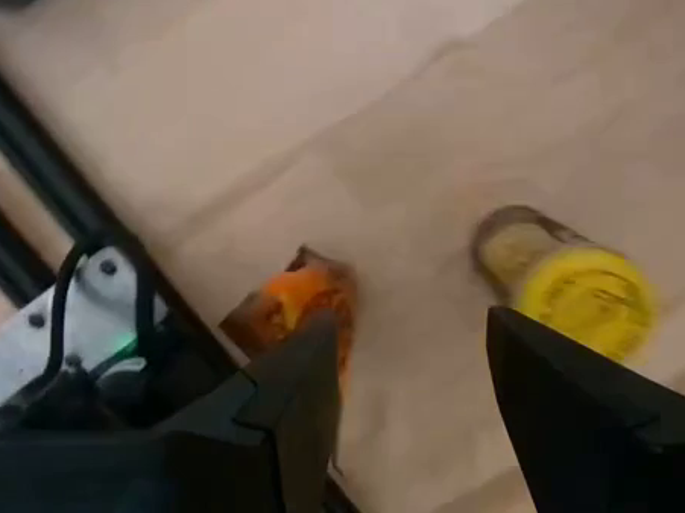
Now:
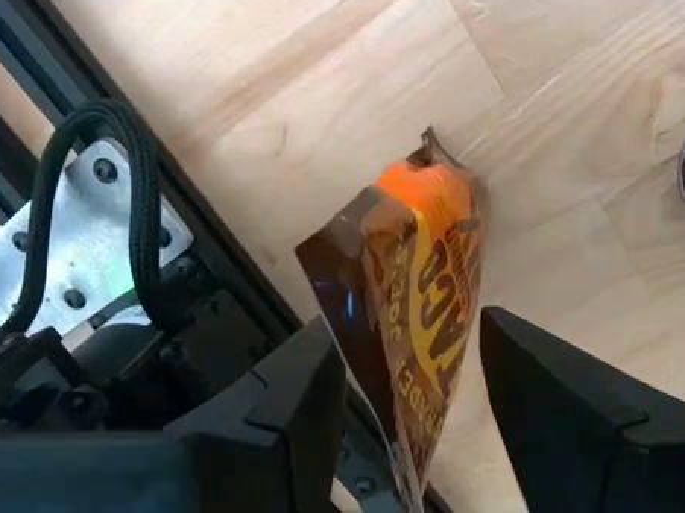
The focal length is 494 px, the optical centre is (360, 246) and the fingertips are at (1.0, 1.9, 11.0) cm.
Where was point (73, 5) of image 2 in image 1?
[90, 159]
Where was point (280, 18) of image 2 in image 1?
[226, 170]
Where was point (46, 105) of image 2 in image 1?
[66, 224]
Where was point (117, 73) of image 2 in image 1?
[115, 202]
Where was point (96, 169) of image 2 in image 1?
[101, 267]
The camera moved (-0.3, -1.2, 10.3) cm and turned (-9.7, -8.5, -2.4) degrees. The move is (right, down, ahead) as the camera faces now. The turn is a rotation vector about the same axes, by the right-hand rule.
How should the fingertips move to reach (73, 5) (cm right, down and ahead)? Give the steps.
In image 1: (90, 159)
Lens distortion: small
With the camera's turn undone = (90, 159) rotated by (9.7, 8.5, 2.4) degrees = (174, 68)
Shift in x = 174 - 73 = 101 px
Pixels from centre = 174 - 360 = -186 px
Depth = (focal length × move right - pixels from centre × move ahead) / shift = (494 × (-0.3) - (-186) × 10.3) / 101 = (-148.2 - (-1915.8)) / 101 = 1767.6 / 101 = 17.5 cm
Right of the camera ≈ -10.3 cm
Down from the camera ≈ -8.7 cm
Offset = (right, down, depth) - fingertips = (-10.3, -8.7, 17.5) - (1.0, 1.9, 11.0) = (-11.3, -10.6, 6.5) cm
Between the fingers? no
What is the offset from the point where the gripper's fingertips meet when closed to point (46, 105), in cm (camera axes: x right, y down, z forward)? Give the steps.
In image 1: (66, 224)
Lens distortion: small
With the camera's turn undone = (66, 224) rotated by (9.7, 8.5, 2.4) degrees = (155, 133)
Shift in x = 155 - 46 = 109 px
Pixels from centre = 155 - 360 = -205 px
Depth = (focal length × move right - pixels from centre × move ahead) / shift = (494 × (-0.3) - (-205) × 10.3) / 109 = (-148.2 - (-2111.5)) / 109 = 1963.3 / 109 = 18.0 cm
Right of the camera ≈ -11.6 cm
Down from the camera ≈ -5.2 cm
Offset = (right, down, depth) - fingertips = (-11.6, -5.2, 18.0) - (1.0, 1.9, 11.0) = (-12.6, -7.1, 7.0) cm
Between the fingers? no
